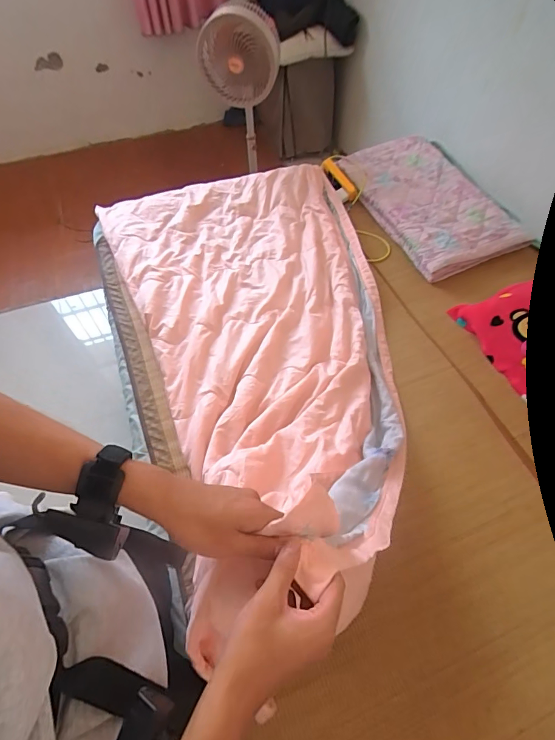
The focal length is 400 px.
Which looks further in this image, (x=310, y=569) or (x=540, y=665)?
(x=540, y=665)

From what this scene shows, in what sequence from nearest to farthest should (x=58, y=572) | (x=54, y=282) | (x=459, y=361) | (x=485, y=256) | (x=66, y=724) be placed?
(x=66, y=724) → (x=58, y=572) → (x=459, y=361) → (x=485, y=256) → (x=54, y=282)

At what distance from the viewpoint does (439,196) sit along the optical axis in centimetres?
145.8

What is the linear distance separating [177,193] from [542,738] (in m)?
1.799

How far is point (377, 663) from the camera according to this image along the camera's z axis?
0.810 meters

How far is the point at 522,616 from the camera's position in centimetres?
83.5

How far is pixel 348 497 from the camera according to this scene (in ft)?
2.205

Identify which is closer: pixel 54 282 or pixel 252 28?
pixel 252 28

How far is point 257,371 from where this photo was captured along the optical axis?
1.117m

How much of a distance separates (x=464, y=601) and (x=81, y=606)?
803mm

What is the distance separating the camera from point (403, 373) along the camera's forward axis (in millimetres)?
1167

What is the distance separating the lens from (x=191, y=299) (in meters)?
1.274

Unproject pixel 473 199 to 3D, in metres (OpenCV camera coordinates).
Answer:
(0.698, -0.607, 1.432)

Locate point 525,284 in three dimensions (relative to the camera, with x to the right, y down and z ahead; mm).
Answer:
(776, -269, 1256)

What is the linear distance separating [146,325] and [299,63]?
1.702 meters

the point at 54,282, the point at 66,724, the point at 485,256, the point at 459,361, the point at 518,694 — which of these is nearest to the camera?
the point at 66,724

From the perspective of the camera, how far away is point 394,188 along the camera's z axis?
148.1cm

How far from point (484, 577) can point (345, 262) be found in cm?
97.6

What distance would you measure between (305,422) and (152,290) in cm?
66.2

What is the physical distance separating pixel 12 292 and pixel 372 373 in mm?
1843

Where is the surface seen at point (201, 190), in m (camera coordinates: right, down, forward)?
(-0.293, -0.691, 1.546)

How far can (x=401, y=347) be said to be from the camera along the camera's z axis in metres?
1.220
